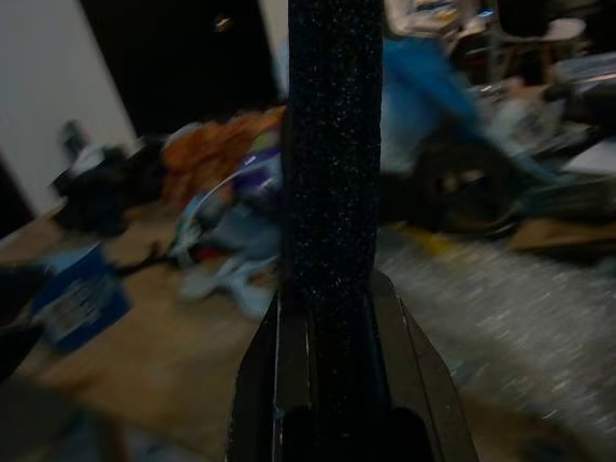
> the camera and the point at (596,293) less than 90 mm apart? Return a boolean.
false
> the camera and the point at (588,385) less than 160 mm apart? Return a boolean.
false
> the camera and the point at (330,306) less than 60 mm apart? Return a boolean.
false
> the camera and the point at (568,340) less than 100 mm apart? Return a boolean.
false
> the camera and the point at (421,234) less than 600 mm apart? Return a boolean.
true
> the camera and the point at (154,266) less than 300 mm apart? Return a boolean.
false
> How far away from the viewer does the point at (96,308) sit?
363 mm
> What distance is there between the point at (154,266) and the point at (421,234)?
277 mm
